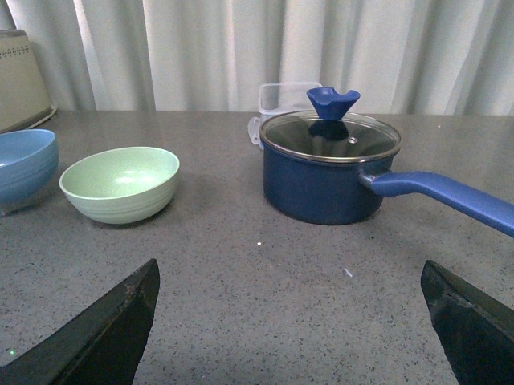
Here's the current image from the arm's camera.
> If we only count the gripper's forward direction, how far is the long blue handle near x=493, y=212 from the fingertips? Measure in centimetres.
~12.3 cm
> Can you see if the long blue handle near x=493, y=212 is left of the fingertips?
no
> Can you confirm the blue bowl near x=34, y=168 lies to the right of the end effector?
no
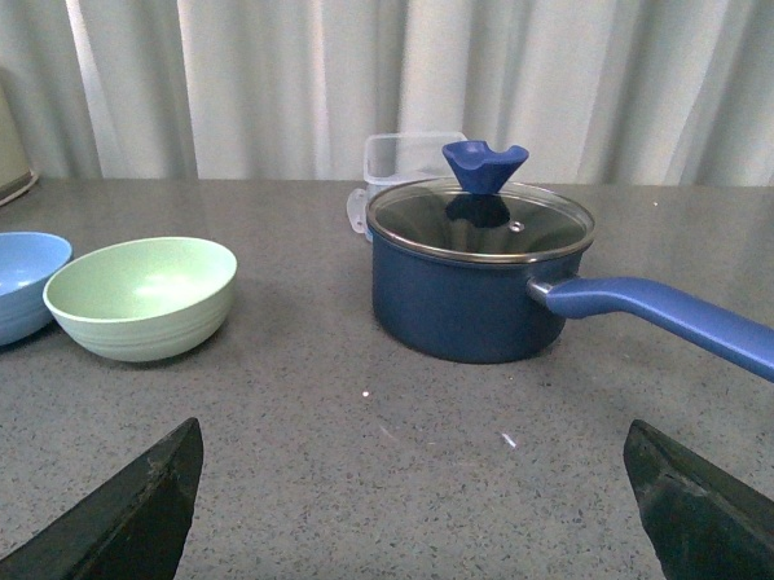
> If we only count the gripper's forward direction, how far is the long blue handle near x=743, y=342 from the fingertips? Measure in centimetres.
~12.3 cm
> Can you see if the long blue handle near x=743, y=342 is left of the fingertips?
no
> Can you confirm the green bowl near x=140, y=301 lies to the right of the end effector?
no
